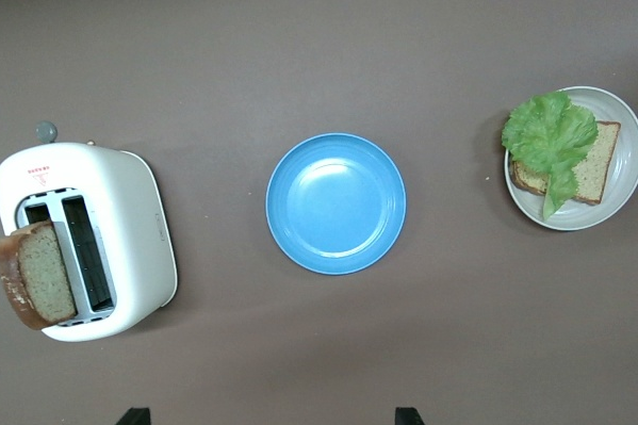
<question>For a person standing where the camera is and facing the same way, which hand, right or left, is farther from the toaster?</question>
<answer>right</answer>
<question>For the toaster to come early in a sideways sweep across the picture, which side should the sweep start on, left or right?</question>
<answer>left</answer>
